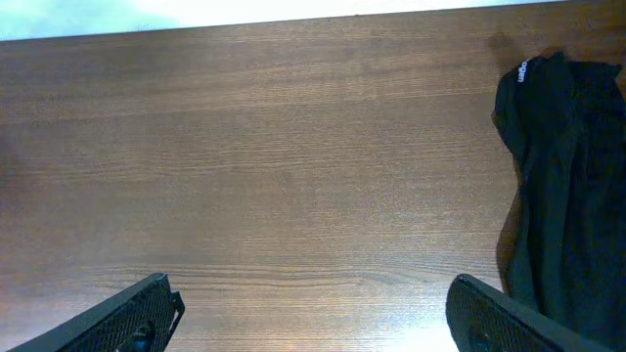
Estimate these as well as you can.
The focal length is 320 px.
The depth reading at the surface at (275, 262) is 46.1 centimetres.
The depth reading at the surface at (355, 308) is 44.5 centimetres.
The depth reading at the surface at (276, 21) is 53.0 centimetres.
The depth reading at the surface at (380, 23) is 52.2 centimetres.
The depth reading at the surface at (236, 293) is 45.5 centimetres.
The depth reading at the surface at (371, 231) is 46.3 centimetres.
